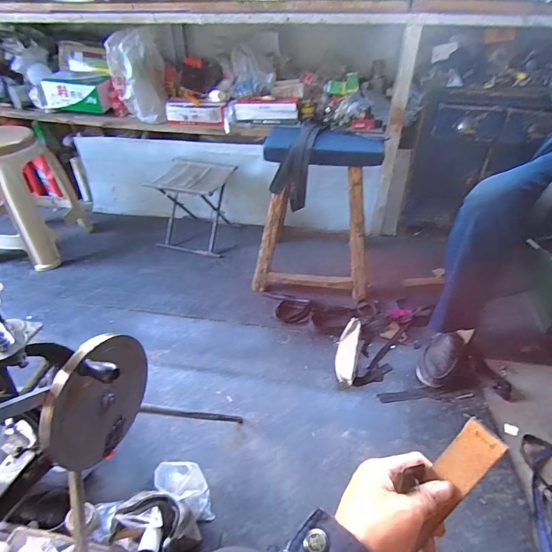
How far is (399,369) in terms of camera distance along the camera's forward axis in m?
1.047

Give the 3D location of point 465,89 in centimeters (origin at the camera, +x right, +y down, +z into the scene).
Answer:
(57.5, -56.7, 115.8)

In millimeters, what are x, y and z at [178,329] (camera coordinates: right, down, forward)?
(-290, 160, 1142)

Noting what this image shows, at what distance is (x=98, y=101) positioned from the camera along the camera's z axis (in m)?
1.342

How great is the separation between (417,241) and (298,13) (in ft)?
2.973

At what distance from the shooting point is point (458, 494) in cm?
33.6

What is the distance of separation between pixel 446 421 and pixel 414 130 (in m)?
0.907

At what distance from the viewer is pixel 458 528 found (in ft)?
2.460

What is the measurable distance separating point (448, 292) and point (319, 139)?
53.0 cm

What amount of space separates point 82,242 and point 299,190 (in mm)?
901

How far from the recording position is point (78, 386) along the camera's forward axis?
0.438m

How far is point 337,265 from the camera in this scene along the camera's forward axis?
141.6 centimetres

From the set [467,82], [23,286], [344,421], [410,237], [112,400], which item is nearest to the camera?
[112,400]

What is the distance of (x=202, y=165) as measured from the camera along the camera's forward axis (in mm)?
1383

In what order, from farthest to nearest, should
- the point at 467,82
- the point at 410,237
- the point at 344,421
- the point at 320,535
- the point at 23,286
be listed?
the point at 410,237 > the point at 23,286 > the point at 467,82 > the point at 344,421 > the point at 320,535

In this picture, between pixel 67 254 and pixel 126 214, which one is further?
pixel 126 214

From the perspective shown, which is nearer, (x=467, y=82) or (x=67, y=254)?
(x=467, y=82)

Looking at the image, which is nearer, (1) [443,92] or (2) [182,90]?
(1) [443,92]

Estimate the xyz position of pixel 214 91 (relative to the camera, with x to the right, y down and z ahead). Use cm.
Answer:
(-21.6, -64.4, 133.5)

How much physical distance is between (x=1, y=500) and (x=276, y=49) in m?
1.348

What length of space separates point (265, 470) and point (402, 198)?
3.512ft

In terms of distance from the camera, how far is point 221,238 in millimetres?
1466

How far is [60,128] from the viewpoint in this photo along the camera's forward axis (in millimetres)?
1625
